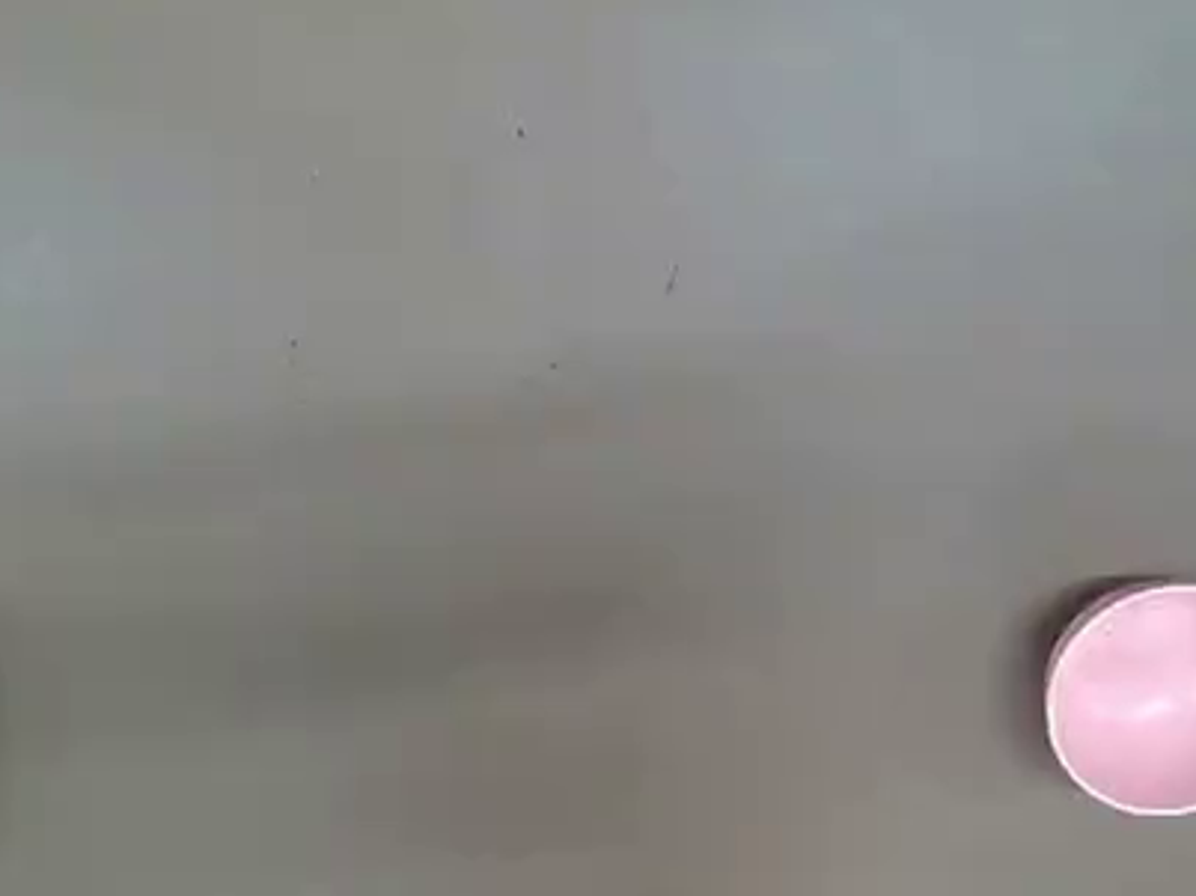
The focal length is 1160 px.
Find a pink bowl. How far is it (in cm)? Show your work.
Position in the image: (1173, 692)
Endpoints: (1172, 584), (1172, 814)
Size in the image = 814 - 584 = 230 px
True size: about 11.9 cm
Distance from the camera = focal length * true size / size in the image = 1160 * 11.9 / 230 = 60.0 cm
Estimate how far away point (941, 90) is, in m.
0.542
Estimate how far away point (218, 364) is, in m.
0.590
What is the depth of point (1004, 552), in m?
0.598
